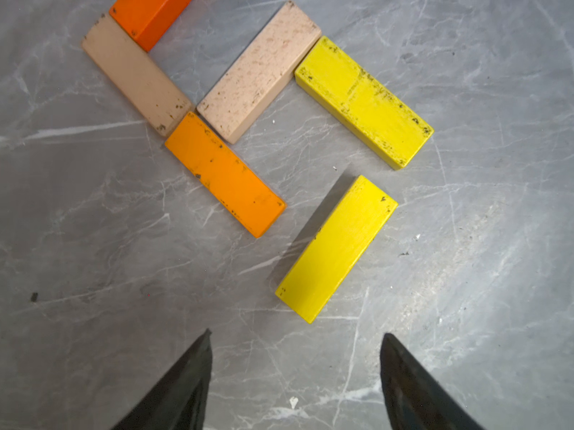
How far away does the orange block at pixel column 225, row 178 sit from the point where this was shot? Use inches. 6.2
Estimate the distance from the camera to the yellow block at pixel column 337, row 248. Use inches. 5.9
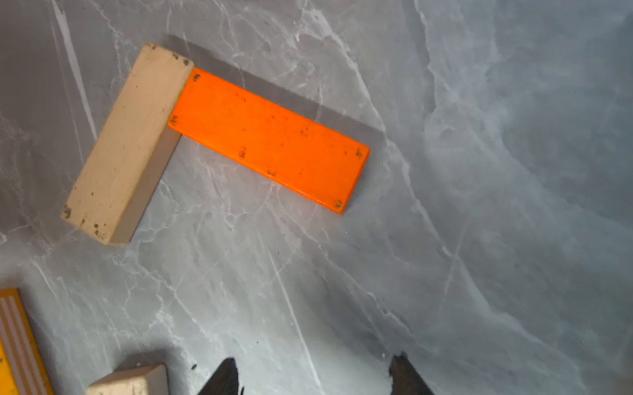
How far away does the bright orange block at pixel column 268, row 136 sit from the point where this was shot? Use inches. 5.1
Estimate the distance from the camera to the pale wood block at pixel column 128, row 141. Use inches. 5.4
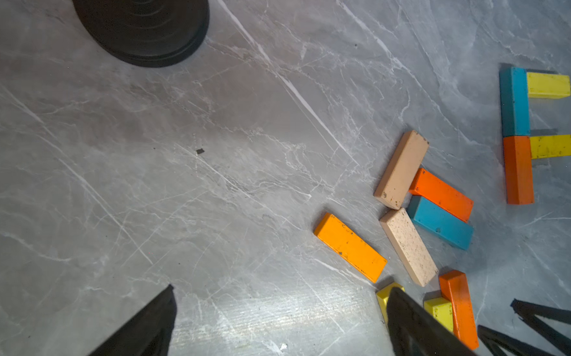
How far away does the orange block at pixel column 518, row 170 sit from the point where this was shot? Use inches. 11.8
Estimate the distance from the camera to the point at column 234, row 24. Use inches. 9.0
